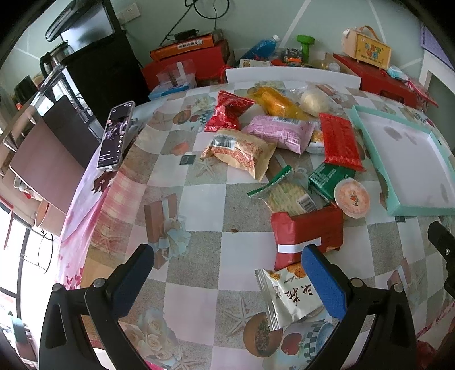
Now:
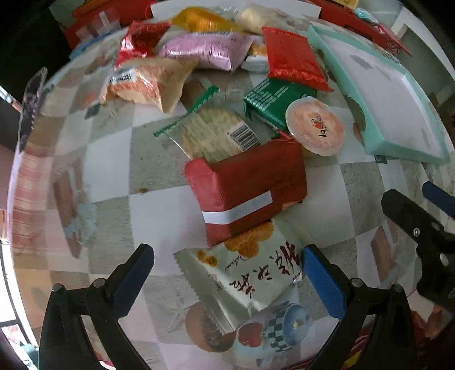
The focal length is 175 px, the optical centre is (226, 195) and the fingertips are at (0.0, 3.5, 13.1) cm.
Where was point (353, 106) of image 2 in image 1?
[381, 179]
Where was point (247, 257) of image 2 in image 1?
[298, 277]
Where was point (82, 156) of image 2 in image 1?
[178, 194]
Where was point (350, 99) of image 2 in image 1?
[379, 173]
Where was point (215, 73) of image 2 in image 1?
[287, 152]
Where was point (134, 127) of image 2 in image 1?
[228, 184]
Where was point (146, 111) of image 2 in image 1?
[238, 174]
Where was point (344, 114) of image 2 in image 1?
[374, 186]
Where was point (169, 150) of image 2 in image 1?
[256, 206]
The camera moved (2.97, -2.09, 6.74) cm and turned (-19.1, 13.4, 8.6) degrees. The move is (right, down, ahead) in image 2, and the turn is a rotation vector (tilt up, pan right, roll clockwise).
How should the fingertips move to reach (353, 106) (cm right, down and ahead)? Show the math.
Match in image 1: (381, 179)
Lens distortion: too large to triangulate
Estimated depth ≈ 13.6 cm
Right of the camera ≈ 14.0 cm
Down from the camera ≈ -9.8 cm
Offset = (right, down, depth) - fingertips = (14.0, -9.8, 13.6) - (0.0, 3.5, 13.1) = (14.0, -13.3, 0.5) cm
If I closed now, would that point be between the fingertips? no
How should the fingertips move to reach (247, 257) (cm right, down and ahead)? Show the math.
Match in image 1: (298, 277)
Lens distortion: too large to triangulate
Estimated depth ≈ 10.0 cm
Right of the camera ≈ 1.2 cm
Down from the camera ≈ 3.7 cm
Offset = (right, down, depth) - fingertips = (1.2, 3.7, 10.0) - (0.0, 3.5, 13.1) = (1.2, 0.2, -3.1) cm
If I closed now, would that point be between the fingertips? maybe
